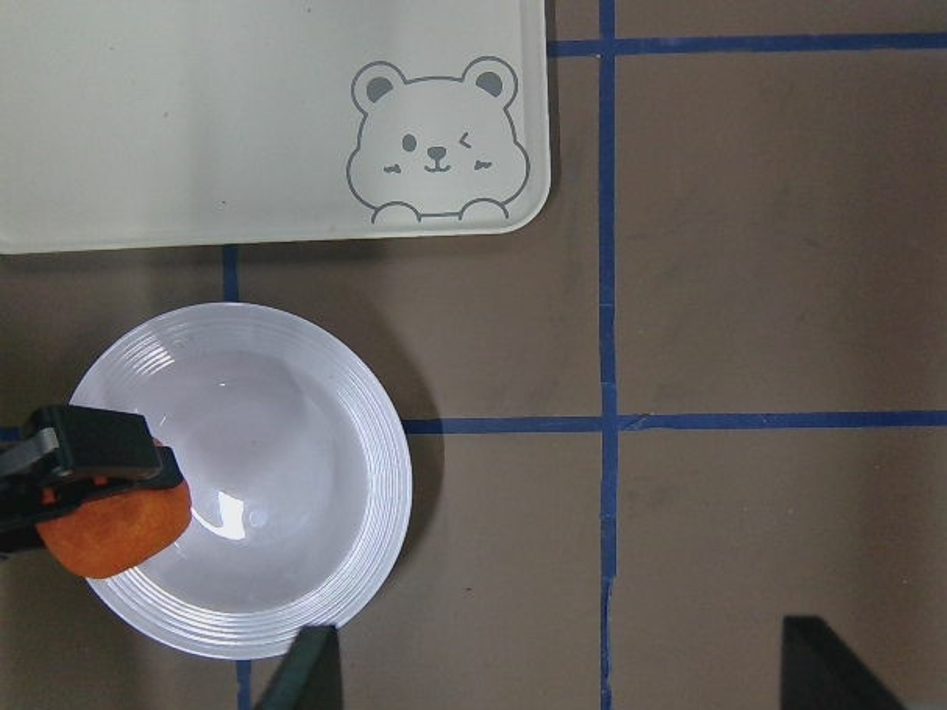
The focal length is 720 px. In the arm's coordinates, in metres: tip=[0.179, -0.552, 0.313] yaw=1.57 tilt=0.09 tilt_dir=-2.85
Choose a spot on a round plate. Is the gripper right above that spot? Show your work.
Round plate: pixel (283, 429)
Where the gripper would land: (536, 462)
Error right in the image: about -0.162 m
Error up in the image: about 0.024 m
Image right, in the arm's axes = (cos(yaw), sin(yaw)) = (cos(1.57), sin(1.57)) = (0.001, 1.000)
Image up, in the arm's axes = (-sin(yaw), cos(yaw)) = (-1.000, 0.001)
Move = error right * image right + error up * image up = -0.162 * (0.001, 1.000) + 0.024 * (-1.000, 0.001) = (-0.024, -0.162) m
New position = tip + move = (0.179, -0.552) + (-0.024, -0.162) = (0.155, -0.714) m
Length of the move = sqrt((-0.024)^2 + (-0.162)^2) = 0.164 m
Lined up (within 0.02 m)? 0.164 >= 0.02, so no
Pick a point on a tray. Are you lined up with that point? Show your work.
Tray: pixel (181, 120)
Where the gripper would land: (536, 462)
Error right in the image: about -0.221 m
Error up in the image: about 0.221 m
Image right, in the arm's axes = (cos(yaw), sin(yaw)) = (cos(1.57), sin(1.57)) = (0.001, 1.000)
Image up, in the arm's axes = (-sin(yaw), cos(yaw)) = (-1.000, 0.001)
Move = error right * image right + error up * image up = -0.221 * (0.001, 1.000) + 0.221 * (-1.000, 0.001) = (-0.221, -0.221) m
New position = tip + move = (0.179, -0.552) + (-0.221, -0.221) = (-0.042, -0.773) m
Length of the move = sqrt((-0.221)^2 + (-0.221)^2) = 0.313 m
Lined up (within 0.02 m)? 0.313 >= 0.02, so no
